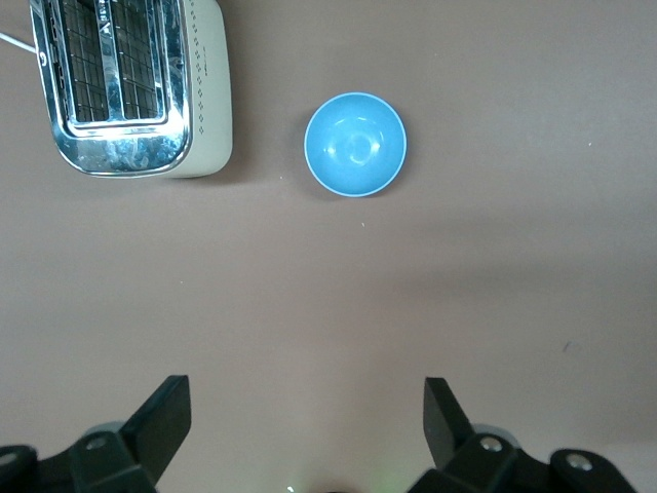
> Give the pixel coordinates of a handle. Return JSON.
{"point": null}
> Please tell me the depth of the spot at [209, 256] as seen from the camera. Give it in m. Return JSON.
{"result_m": 0.613}
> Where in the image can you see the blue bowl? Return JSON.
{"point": [354, 143]}
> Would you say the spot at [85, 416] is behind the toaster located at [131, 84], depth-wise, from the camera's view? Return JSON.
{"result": true}
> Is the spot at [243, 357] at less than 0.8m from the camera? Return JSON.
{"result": true}
